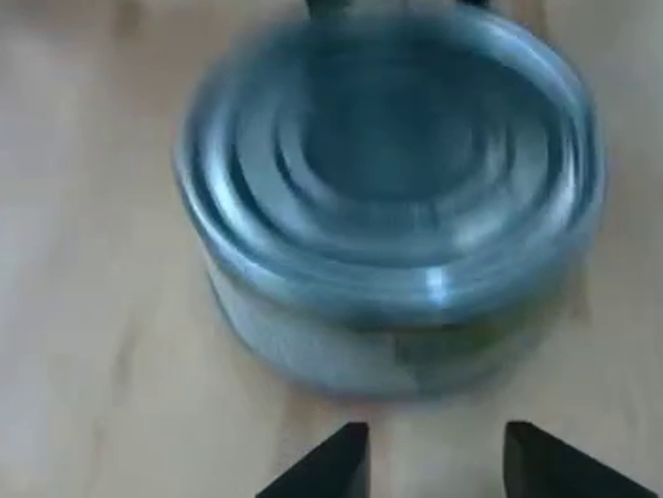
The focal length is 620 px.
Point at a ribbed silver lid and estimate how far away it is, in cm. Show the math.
Location: (391, 201)
Endpoints: (175, 164), (601, 164)
Apparent size = 601 - 175 = 426 px
True size ≈ 8.0 cm
Distance from the camera = focal length * true size / apparent size = 620 * 8.0 / 426 = 11.6 cm
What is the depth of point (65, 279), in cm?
13.9
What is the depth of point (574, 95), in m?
0.12
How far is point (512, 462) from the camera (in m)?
0.10
